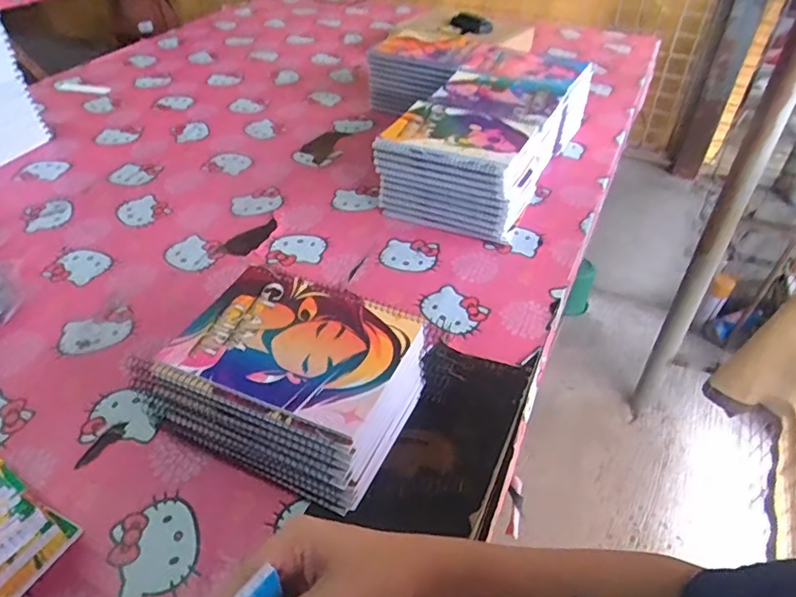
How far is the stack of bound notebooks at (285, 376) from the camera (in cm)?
53.9
